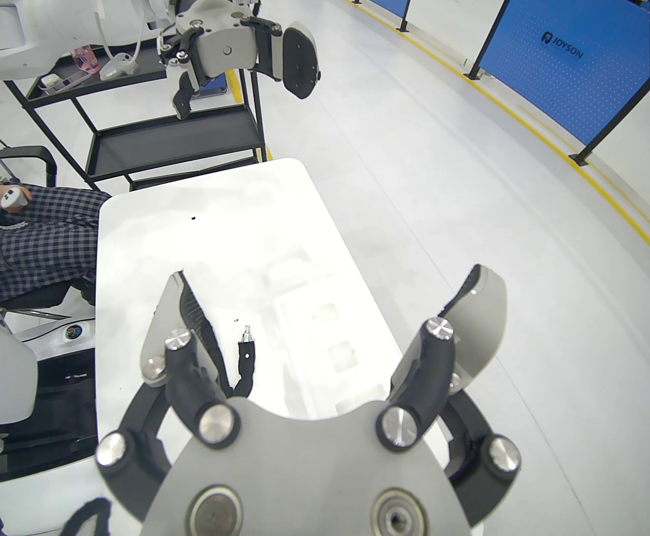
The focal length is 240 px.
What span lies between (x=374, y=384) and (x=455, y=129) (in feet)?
7.654

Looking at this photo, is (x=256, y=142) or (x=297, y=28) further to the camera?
(x=256, y=142)

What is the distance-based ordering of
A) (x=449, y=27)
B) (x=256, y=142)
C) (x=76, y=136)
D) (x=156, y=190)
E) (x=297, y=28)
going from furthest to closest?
(x=449, y=27) > (x=76, y=136) > (x=256, y=142) > (x=156, y=190) > (x=297, y=28)

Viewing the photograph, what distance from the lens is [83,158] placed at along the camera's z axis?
5.174 feet

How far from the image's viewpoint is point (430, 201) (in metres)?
1.569

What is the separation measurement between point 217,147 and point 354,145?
1.073 meters

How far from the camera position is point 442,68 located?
2.671 metres

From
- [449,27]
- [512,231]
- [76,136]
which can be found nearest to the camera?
[512,231]

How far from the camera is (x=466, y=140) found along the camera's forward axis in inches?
76.81

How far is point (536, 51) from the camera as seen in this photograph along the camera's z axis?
6.511 ft

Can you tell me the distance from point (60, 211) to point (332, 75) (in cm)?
252.6

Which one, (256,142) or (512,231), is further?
(512,231)

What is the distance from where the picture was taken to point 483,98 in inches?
93.84

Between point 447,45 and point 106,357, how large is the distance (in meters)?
4.367

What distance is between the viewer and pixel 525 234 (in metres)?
1.480

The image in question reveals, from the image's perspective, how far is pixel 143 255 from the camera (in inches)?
23.06

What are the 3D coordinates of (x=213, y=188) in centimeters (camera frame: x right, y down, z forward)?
(-30.5, -20.1, 70.4)

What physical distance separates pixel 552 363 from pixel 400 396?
62.16 inches

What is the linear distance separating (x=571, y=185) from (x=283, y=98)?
248.2 centimetres

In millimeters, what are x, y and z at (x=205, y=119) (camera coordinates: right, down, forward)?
(-577, -709, 1222)

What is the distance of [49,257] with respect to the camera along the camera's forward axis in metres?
0.631

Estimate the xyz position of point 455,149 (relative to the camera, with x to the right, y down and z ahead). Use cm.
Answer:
(110.4, -85.7, 187.9)
